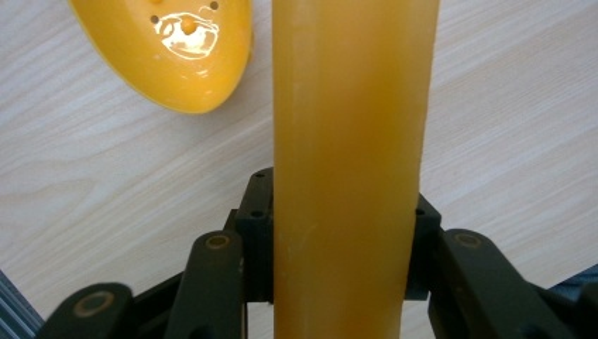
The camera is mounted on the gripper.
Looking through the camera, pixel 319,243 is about 6.7 centimetres away.
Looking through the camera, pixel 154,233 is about 20.8 centimetres away.
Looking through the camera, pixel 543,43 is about 21.1 centimetres away.
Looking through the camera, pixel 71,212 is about 19.9 centimetres away.
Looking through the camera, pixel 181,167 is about 20.1 centimetres away.
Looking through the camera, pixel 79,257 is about 20.5 centimetres away.
